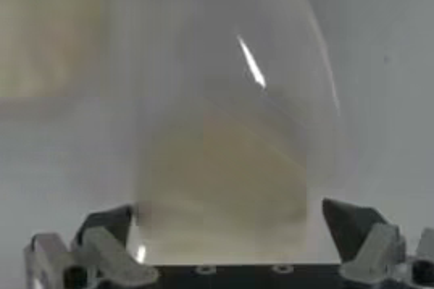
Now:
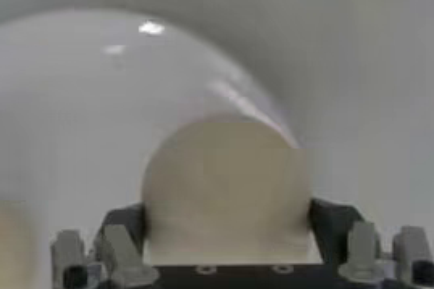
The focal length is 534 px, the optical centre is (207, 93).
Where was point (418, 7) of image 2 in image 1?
out of view
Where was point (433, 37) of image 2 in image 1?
out of view
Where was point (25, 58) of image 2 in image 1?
out of view
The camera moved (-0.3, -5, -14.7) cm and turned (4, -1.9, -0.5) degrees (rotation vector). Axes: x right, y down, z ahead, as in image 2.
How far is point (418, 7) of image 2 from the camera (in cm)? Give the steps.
Same point in image 1: out of view, so can't triangulate
Estimated depth ~ 46.9 cm
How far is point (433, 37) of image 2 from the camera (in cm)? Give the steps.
Same point in image 1: out of view, so can't triangulate
Estimated depth ~ 47.3 cm
